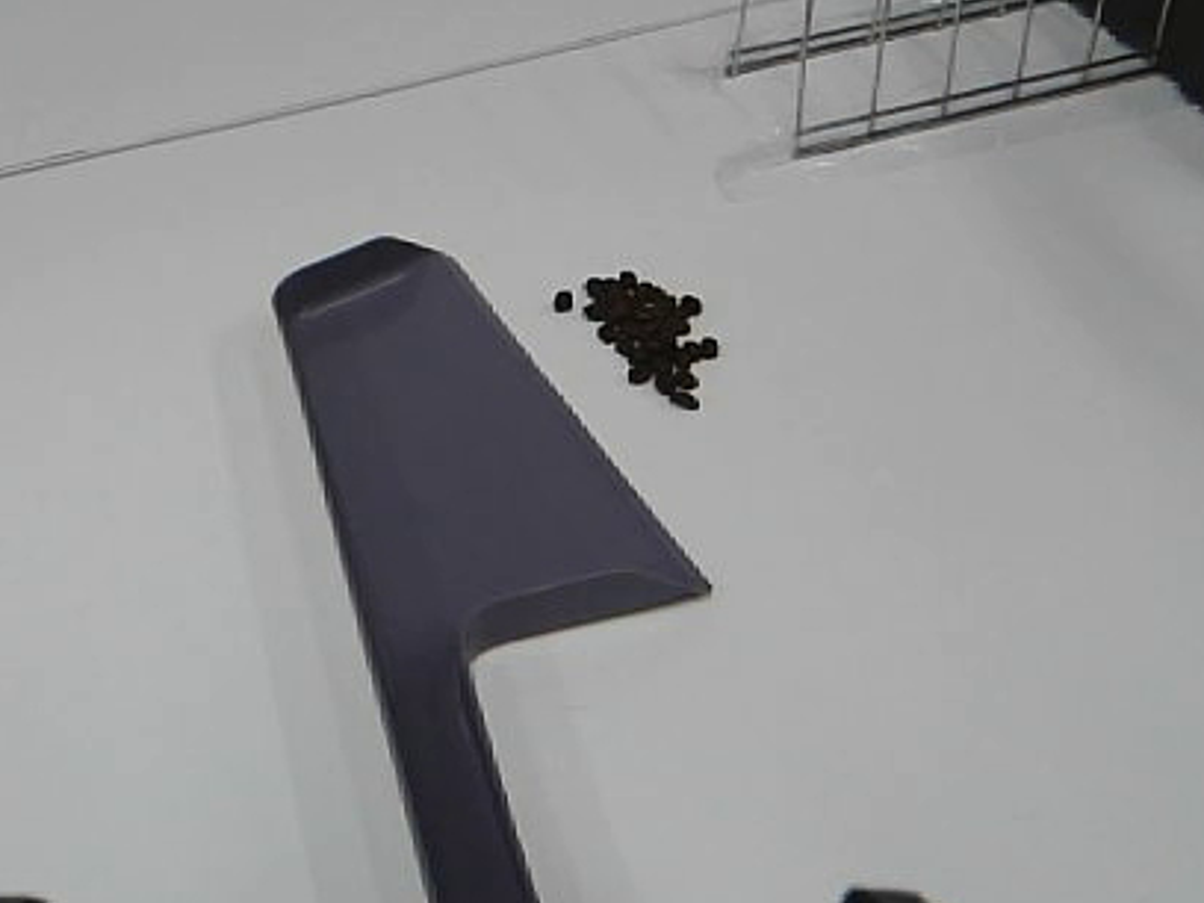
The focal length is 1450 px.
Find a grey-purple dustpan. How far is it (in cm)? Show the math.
Location: (461, 514)
Opposite edges: (370, 667), (707, 580)
Apparent size = sqrt((707 - 370)^2 + (667 - 580)^2) = 348 px
Physical size ≈ 11.7 cm
Depth = focal length * physical size / apparent size = 1450 * 11.7 / 348 = 48.8 cm
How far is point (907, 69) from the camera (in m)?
0.69
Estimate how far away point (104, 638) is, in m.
0.49
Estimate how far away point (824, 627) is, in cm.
47.3
